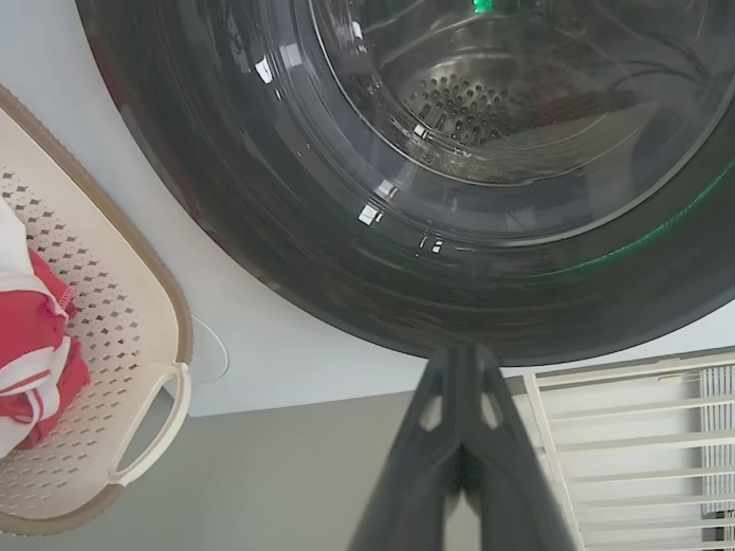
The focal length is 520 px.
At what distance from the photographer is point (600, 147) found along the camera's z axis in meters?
0.343

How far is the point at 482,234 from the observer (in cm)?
39.7

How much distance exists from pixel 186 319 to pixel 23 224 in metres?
0.136

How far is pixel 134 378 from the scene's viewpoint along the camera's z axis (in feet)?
1.496

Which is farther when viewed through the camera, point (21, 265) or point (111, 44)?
point (21, 265)

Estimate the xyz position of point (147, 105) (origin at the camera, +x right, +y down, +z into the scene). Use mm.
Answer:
(-133, -104, 343)

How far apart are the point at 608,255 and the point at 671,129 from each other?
9.2 centimetres

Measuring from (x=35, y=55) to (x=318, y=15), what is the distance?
19.4cm

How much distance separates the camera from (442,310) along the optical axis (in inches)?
15.27

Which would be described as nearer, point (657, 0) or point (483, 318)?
point (657, 0)

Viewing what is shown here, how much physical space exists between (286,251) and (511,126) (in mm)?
186

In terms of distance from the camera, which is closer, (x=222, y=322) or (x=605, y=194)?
(x=605, y=194)

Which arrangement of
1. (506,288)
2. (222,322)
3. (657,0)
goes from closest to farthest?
(657,0) < (506,288) < (222,322)

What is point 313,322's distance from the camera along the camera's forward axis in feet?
1.522

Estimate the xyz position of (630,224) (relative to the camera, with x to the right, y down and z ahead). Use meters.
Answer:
(0.178, -0.034, 0.329)

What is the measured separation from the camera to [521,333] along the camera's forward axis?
376 mm

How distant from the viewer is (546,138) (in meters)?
0.359

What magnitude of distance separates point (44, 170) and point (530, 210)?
35.6cm

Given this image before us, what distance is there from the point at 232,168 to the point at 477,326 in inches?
8.00

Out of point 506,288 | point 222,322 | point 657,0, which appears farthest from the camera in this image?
point 222,322

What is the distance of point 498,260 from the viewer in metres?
0.376

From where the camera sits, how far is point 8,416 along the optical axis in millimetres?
379

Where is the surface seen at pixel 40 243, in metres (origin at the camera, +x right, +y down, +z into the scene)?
(-0.250, -0.024, 0.445)
